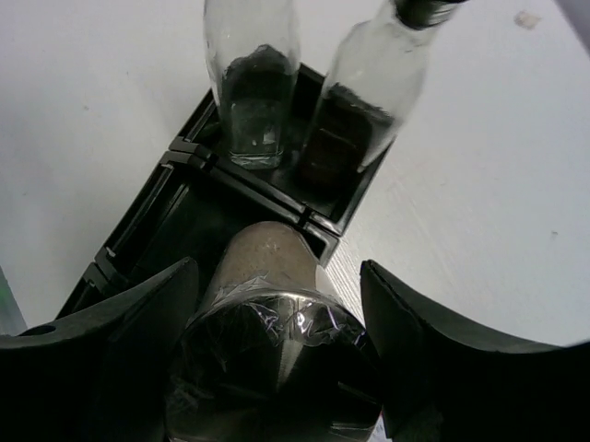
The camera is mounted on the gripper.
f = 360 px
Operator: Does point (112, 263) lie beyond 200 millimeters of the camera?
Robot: Yes.
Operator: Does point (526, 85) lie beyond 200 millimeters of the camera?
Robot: Yes.
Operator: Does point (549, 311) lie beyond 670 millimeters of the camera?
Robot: No.
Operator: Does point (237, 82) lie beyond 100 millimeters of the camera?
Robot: Yes.
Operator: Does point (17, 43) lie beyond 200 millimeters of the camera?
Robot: Yes.
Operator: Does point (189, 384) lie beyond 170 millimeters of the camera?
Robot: No.
